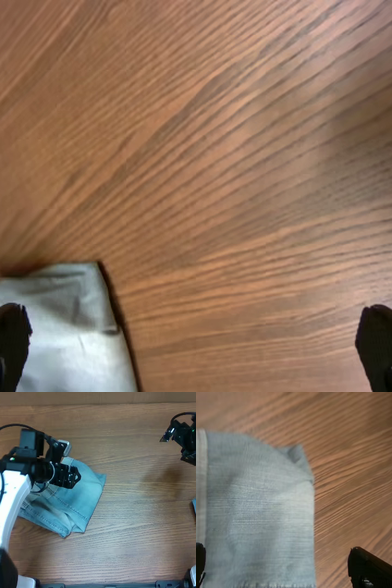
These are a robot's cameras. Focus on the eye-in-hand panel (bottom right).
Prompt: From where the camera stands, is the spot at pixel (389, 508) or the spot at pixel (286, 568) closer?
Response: spot at pixel (286, 568)

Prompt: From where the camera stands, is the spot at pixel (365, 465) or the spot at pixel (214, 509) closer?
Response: spot at pixel (214, 509)

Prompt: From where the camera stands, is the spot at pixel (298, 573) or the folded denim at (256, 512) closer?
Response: folded denim at (256, 512)

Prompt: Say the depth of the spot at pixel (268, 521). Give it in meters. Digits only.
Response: 0.206

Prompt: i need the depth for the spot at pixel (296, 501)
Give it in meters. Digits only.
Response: 0.229

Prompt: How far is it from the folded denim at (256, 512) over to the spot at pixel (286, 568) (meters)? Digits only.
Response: 0.085

